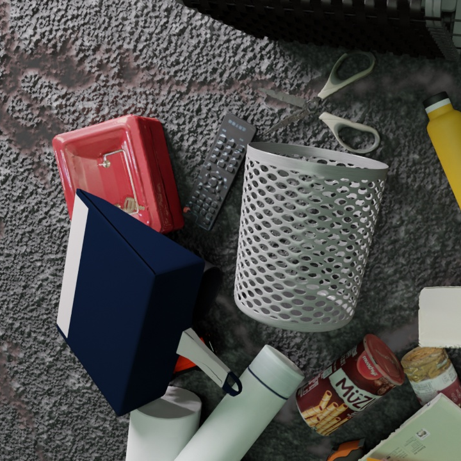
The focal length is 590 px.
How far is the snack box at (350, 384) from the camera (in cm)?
72.2
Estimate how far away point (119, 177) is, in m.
0.716
